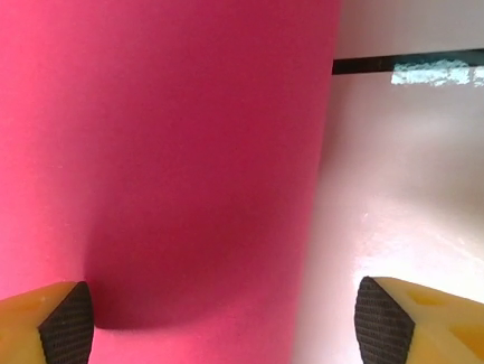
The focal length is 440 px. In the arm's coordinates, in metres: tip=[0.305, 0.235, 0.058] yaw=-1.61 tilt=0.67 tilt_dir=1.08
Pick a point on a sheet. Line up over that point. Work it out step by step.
Sheet: pixel (102, 68)
Going straight down, the gripper lands at: (227, 299)
Gap right in the image ≈ -0.019 m
Gap up in the image ≈ 0.049 m
Image right, in the arm's axes = (cos(yaw), sin(yaw)) = (cos(-1.61), sin(-1.61)) = (-0.039, -0.999)
Image up, in the arm's axes = (-sin(yaw), cos(yaw)) = (0.999, -0.039)
Move = gap right * image right + gap up * image up = -0.019 * (-0.039, -0.999) + 0.049 * (0.999, -0.039) = (0.050, 0.017) m
New position = tip + move = (0.305, 0.235) + (0.050, 0.017) = (0.355, 0.252) m
Length of the move = sqrt(0.050^2 + 0.017^2) = 0.053 m
Lined up before the move (within 0.02 m)? 0.053 >= 0.02, so no
